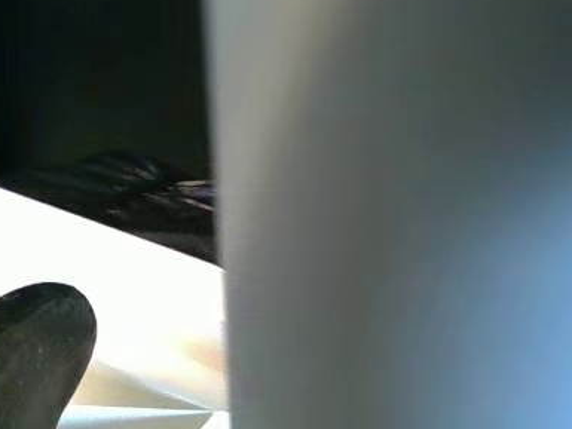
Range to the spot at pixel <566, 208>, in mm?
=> 59 millimeters.
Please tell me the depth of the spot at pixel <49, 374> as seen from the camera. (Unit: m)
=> 0.075 meters.
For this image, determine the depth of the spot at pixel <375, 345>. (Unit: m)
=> 0.065 meters.
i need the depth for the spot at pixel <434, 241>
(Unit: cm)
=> 6.6 centimeters.
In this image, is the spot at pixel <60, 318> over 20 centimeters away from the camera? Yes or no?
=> No.
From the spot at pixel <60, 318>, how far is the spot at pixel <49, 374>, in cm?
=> 1.0 centimeters.
